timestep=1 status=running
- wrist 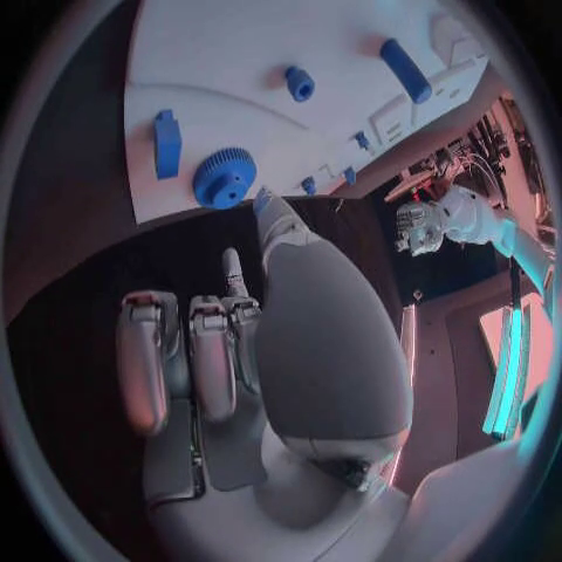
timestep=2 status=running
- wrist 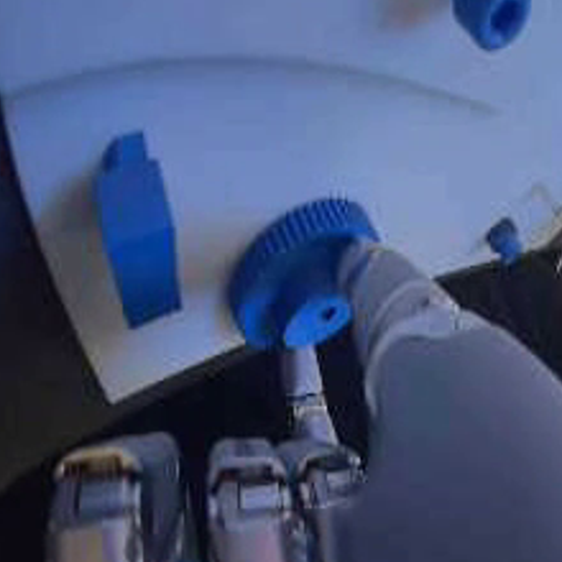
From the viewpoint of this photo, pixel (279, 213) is 107mm away.
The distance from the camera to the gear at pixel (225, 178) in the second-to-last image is 116mm.
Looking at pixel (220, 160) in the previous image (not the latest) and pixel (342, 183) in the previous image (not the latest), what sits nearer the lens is pixel (220, 160) in the previous image (not the latest).
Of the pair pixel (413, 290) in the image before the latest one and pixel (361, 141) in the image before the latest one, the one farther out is pixel (413, 290) in the image before the latest one.
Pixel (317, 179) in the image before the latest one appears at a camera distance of 251mm.
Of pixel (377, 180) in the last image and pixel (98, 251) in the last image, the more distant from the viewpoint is pixel (377, 180) in the last image.
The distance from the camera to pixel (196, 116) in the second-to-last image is 63mm.
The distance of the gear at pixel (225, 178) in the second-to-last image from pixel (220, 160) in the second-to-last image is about 13mm.
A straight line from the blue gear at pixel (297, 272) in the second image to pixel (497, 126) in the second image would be 89mm long.
